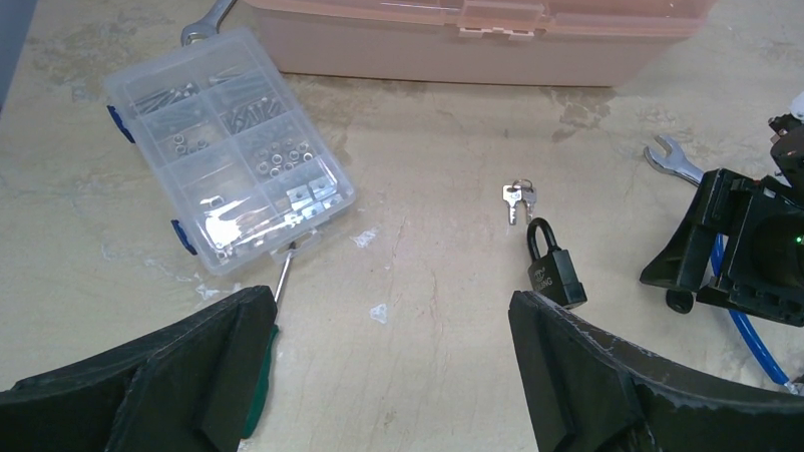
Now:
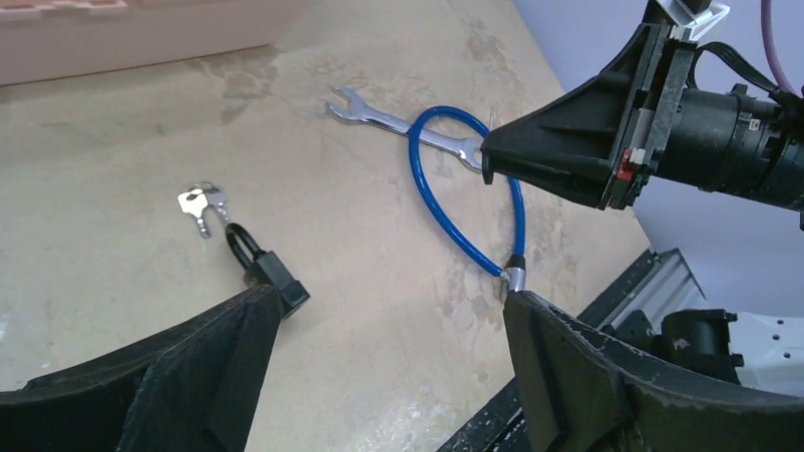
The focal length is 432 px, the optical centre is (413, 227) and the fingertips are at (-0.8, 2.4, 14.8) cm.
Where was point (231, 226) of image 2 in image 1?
[537, 219]
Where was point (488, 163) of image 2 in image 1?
out of view
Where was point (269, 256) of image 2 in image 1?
[563, 252]
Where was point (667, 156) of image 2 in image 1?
out of view
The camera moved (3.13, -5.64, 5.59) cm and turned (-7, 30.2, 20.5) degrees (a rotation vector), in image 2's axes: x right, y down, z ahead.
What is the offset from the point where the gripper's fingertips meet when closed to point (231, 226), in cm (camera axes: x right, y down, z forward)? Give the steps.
Match in image 1: (537, 219)
Lens distortion: small
Corrected for the turn = (537, 219) rotated by (7, -30.2, -20.5) degrees = (288, 164)
Parallax in y = 164 - 226 = -62 px
Pixels from centre = 164 - 227 = -63 px
Depth = (focal length × move down - pixels from centre × move ahead) / parallax = (432 × (-5.64) - (-63) × 5.59) / (-62) = (-2436.48 - (-352.17)) / (-62) = -2084.31 / (-62) = 33.6 cm
Right of the camera = (x - centre x) × depth / focal length = (231 - 413) × 33.6 / 432 = -14.2 cm
Down from the camera = (y - centre y) × depth / focal length = (226 - 227) × 33.6 / 432 = -0.1 cm
From the fingertips = (right, down, depth) - fingertips = (-14.2, -0.1, 33.6) - (-0.8, 2.4, 14.8) = (-13.4, -2.5, 18.8) cm
Would closing now pinch that exact spot? no
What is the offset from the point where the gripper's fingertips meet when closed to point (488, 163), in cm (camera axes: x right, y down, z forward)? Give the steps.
Match in image 1: out of view, so can't triangulate
Depth by eye ≈ 29.0 cm
Right of the camera = (x - centre x) × depth / focal length = (488 - 413) × 29.0 / 432 = 5.0 cm
Down from the camera = (y - centre y) × depth / focal length = (163 - 227) × 29.0 / 432 = -4.3 cm
From the fingertips = (right, down, depth) - fingertips = (5.0, -4.3, 29.0) - (-0.8, 2.4, 14.8) = (5.8, -6.7, 14.2) cm
Would closing now pinch that exact spot? no
